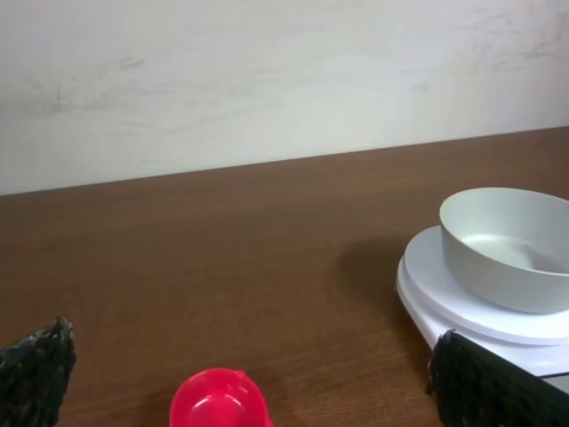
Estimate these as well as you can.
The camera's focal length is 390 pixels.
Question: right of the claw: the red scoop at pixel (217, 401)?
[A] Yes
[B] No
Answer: [B] No

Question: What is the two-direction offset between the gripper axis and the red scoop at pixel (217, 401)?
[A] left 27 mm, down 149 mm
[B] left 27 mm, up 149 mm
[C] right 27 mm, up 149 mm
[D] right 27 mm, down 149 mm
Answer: [A] left 27 mm, down 149 mm

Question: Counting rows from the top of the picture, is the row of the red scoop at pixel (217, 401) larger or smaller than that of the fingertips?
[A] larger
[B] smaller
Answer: [A] larger

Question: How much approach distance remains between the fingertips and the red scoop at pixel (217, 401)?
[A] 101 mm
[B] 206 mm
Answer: [A] 101 mm

